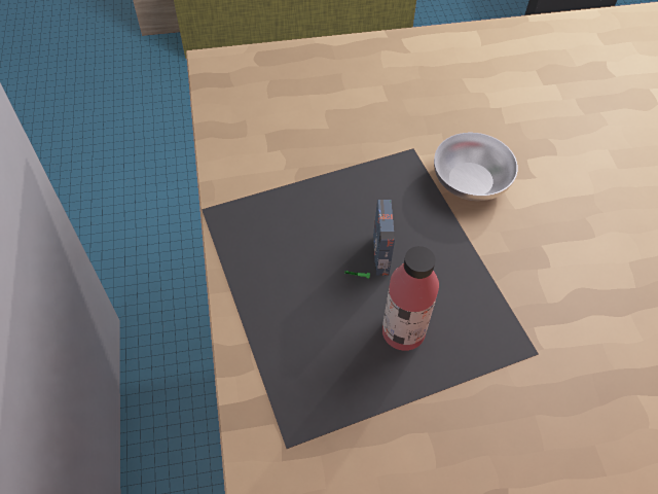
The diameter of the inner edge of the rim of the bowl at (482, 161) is 106 millimetres.
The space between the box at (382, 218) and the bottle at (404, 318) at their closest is 51 millimetres.
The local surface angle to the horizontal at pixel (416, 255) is 0 deg.
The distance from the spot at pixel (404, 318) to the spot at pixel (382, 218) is 129 millimetres.
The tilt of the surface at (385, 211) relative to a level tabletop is 1 deg.
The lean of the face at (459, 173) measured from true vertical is 90 deg.
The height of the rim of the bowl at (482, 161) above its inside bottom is 33 millimetres.
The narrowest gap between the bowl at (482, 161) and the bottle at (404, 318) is 170 millimetres.
